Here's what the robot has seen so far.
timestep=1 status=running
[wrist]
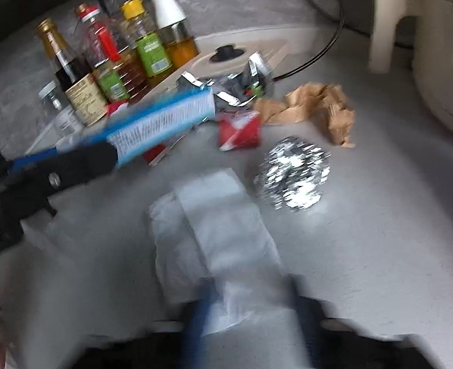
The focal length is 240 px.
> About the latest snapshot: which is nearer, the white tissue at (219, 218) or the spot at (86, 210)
the white tissue at (219, 218)
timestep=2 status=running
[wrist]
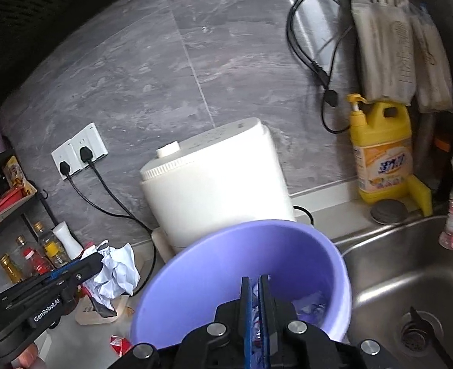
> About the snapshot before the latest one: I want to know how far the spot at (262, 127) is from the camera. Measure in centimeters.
22.4 cm
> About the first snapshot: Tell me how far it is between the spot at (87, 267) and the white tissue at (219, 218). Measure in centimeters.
13.3 cm
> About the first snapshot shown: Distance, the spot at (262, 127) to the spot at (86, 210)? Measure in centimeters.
20.6 cm
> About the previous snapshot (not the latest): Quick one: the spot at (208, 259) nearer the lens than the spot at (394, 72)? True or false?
true
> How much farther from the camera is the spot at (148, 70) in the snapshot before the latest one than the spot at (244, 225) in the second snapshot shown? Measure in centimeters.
13.5 cm
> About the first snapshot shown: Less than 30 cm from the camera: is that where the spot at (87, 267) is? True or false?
true
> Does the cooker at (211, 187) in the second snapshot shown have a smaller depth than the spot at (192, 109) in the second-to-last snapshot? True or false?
false
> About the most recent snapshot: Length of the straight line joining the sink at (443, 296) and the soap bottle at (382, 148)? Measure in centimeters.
35.4 cm
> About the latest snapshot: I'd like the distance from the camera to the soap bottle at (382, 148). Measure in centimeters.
39.8 cm
